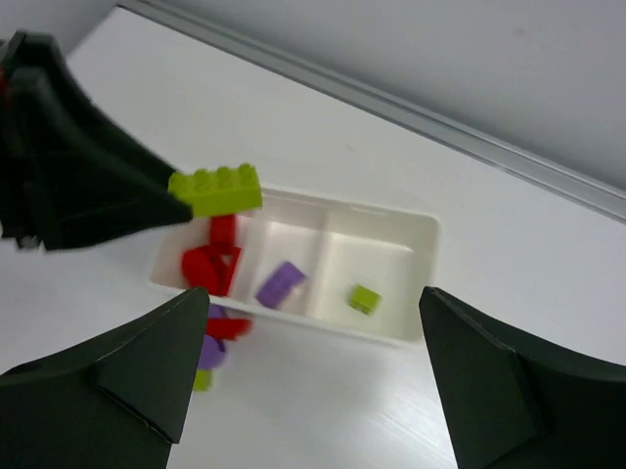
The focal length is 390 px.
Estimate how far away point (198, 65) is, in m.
0.623
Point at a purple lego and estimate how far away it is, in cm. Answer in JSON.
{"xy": [286, 277], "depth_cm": 46.6}
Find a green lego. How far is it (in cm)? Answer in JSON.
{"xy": [227, 191], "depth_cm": 26.2}
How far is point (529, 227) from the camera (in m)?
0.490
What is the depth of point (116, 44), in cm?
65.3
